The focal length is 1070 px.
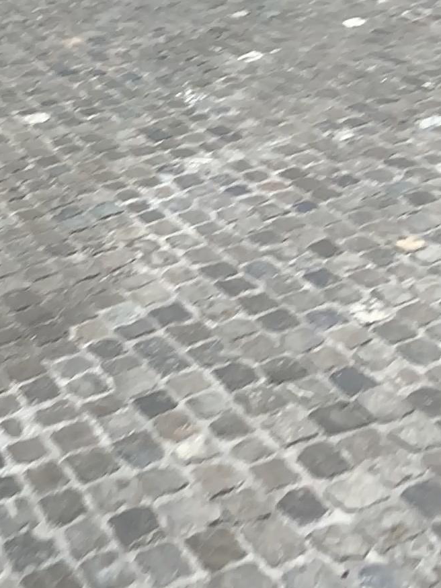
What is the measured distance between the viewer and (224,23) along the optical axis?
4919 mm

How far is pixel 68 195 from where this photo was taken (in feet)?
11.3

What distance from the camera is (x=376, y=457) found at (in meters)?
2.23

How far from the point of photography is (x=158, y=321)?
108 inches

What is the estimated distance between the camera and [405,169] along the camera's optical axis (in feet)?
11.2

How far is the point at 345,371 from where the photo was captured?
2496mm

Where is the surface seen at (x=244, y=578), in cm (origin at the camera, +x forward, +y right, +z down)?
(196, 4, 51)

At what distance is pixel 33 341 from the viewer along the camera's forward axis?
270 centimetres

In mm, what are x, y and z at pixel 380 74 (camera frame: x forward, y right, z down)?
(4223, 631, -866)

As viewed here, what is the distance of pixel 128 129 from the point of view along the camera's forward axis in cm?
392

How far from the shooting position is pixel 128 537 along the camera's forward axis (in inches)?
81.6

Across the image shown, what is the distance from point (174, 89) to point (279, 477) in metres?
2.40

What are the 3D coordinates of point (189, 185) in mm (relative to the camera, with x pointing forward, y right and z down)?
(3448, -101, -352)
